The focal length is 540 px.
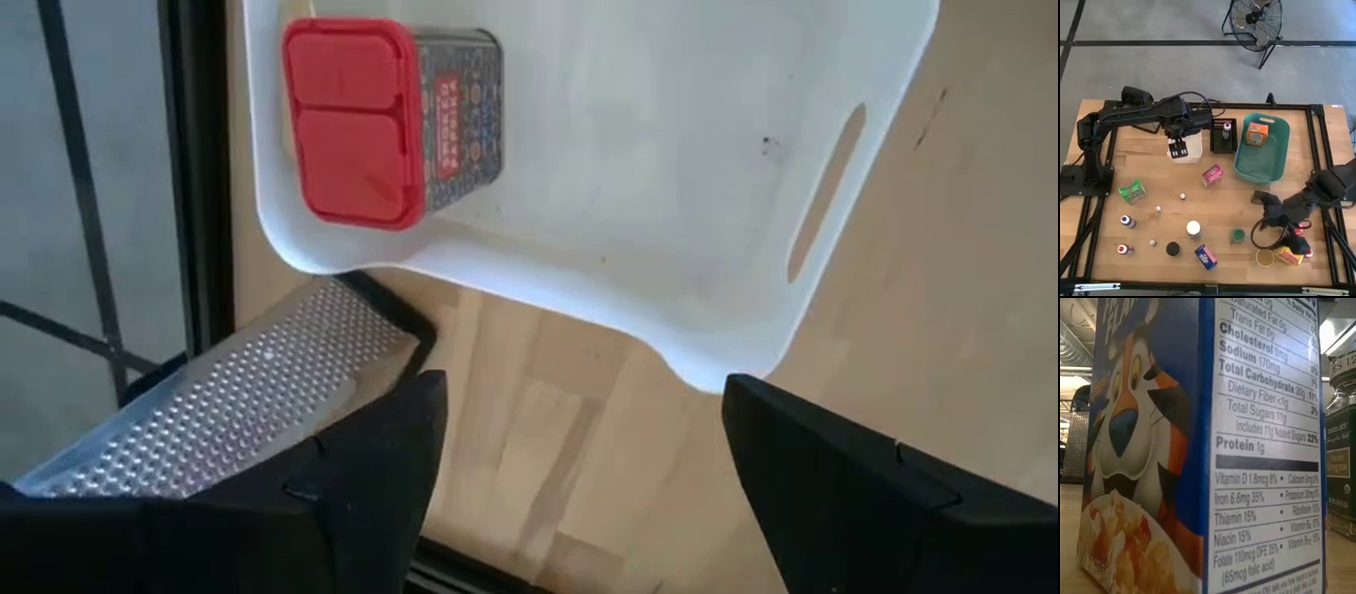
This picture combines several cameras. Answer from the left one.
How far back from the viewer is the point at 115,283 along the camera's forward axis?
5.222ft

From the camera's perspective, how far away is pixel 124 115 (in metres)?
1.320

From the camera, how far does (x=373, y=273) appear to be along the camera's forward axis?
0.301 m

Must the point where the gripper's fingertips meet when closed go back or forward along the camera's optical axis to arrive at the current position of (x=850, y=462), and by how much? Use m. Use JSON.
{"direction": "back", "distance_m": 0.041}

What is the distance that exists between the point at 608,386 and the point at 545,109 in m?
0.145

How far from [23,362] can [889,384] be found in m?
2.575

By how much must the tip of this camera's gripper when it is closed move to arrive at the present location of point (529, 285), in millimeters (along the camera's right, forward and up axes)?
(-12, 114, 26)

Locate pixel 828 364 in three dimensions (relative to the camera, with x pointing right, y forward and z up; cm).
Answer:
(13.9, 25.0, -2.9)

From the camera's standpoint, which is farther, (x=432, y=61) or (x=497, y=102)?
(x=497, y=102)

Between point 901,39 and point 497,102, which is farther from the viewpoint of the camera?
point 497,102

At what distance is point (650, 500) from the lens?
311 mm

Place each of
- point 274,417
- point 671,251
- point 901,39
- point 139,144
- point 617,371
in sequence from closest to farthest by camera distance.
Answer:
point 901,39
point 274,417
point 671,251
point 617,371
point 139,144

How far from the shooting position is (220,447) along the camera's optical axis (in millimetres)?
197

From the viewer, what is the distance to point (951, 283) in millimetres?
222

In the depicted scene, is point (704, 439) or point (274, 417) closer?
point (274, 417)

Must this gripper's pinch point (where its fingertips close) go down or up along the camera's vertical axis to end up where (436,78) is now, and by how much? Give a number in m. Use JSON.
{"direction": "up", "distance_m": 0.095}

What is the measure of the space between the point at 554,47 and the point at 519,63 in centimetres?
1.7

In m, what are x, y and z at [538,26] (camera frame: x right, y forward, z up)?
(0.002, 0.223, 0.115)

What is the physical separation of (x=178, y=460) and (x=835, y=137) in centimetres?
27.3

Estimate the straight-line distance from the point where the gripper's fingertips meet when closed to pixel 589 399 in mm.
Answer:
189

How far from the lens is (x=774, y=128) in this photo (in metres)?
0.214

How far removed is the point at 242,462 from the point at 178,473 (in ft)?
0.068

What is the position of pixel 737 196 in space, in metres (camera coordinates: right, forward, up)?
(0.088, 0.229, 0.045)

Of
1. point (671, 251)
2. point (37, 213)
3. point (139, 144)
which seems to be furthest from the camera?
point (37, 213)

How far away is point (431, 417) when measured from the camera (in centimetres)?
9.3

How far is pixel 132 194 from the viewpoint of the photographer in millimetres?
1427

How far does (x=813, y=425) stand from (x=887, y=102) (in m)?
0.104
